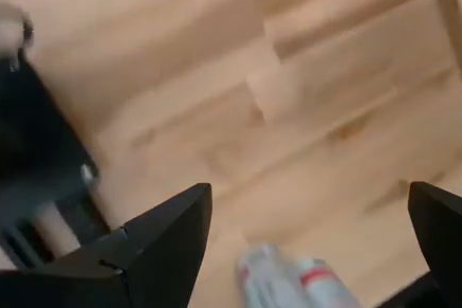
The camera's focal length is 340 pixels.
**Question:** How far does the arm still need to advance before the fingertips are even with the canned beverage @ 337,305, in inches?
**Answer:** roughly 4.9 inches

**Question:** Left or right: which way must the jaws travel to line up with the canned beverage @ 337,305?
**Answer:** right

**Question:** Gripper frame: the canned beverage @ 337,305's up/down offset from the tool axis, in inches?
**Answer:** down 6.8 inches

